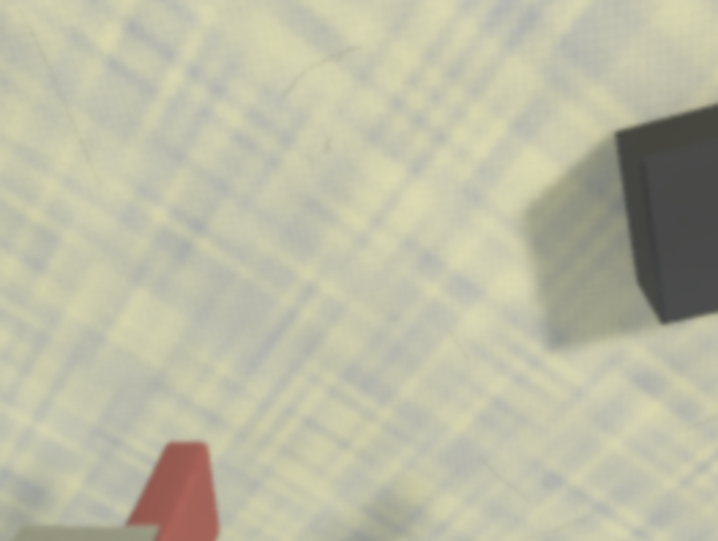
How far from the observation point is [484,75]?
0.493ft

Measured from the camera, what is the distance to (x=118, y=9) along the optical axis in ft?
0.498

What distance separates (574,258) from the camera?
0.531 ft

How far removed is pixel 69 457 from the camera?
0.192 metres
